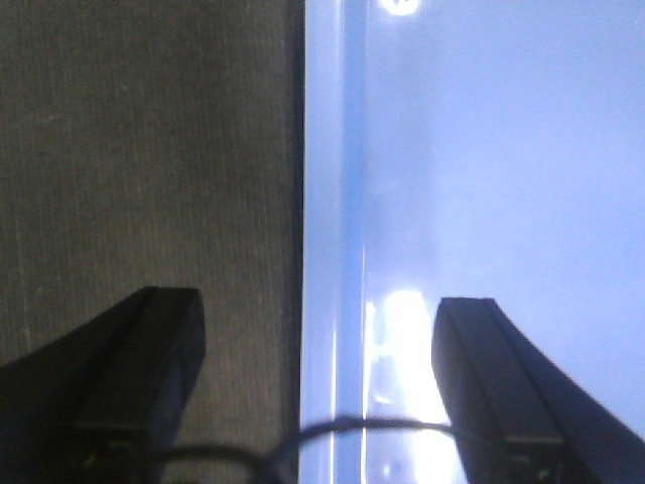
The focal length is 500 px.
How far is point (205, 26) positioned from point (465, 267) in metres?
0.153

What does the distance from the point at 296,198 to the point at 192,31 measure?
85mm

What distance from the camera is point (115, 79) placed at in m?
0.223

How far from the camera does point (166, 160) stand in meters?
0.227

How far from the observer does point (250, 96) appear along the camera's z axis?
22.5 centimetres

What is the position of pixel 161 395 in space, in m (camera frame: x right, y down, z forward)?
(-0.024, 0.028, 0.080)

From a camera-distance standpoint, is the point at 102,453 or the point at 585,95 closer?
the point at 102,453

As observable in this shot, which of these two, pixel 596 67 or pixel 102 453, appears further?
pixel 596 67

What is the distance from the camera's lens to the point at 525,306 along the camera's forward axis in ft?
0.695

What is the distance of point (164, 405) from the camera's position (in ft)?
0.269

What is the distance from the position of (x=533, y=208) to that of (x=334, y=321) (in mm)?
100

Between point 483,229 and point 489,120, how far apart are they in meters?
0.047

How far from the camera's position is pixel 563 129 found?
21.8 cm

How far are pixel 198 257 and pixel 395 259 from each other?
0.288ft

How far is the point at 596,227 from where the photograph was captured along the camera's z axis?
21.9 cm

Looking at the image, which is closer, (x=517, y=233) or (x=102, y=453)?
(x=102, y=453)

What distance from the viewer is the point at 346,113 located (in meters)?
0.202

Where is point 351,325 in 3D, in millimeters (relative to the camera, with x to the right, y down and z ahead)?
(17, 44, 208)

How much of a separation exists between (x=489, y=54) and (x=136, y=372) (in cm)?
19.3

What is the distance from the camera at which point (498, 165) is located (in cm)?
21.6

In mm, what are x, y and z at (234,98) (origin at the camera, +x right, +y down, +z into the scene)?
(-35, -55, 225)
